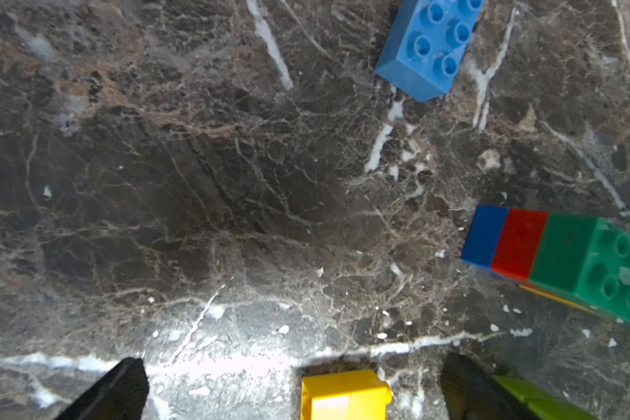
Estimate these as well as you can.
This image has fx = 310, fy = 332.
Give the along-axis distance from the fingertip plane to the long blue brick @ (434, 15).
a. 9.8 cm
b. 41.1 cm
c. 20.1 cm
a.
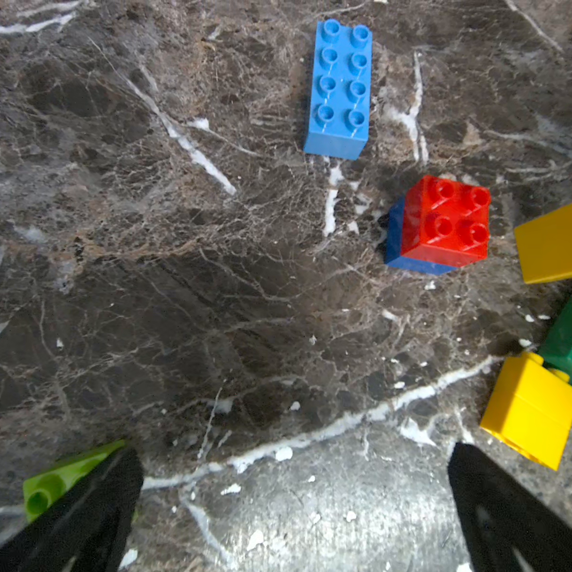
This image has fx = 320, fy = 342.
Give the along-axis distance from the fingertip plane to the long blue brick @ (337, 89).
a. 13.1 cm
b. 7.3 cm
a.
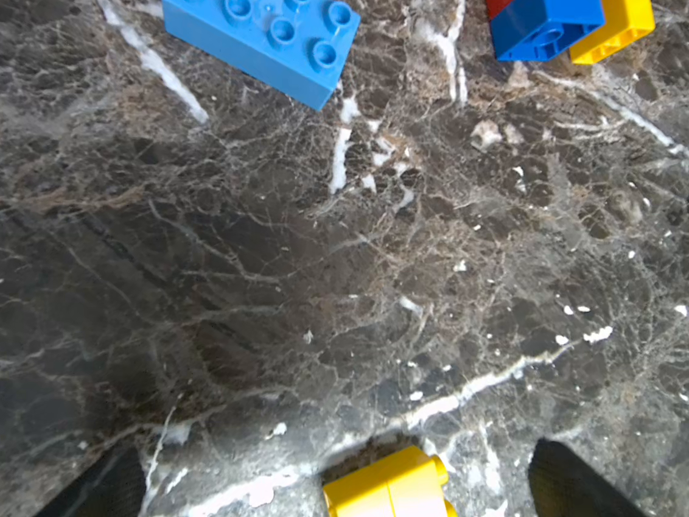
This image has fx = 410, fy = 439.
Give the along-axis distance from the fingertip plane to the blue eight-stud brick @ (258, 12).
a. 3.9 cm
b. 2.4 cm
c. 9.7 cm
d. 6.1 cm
c.
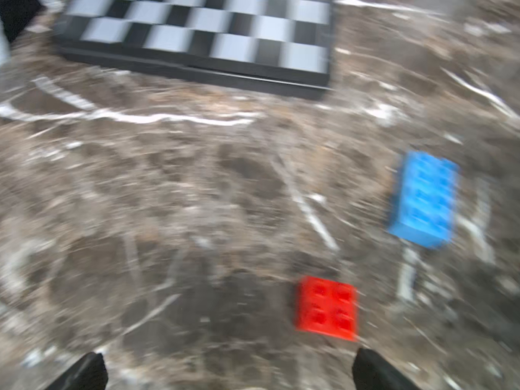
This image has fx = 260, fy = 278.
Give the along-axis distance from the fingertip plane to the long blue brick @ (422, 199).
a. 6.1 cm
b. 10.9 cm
b.
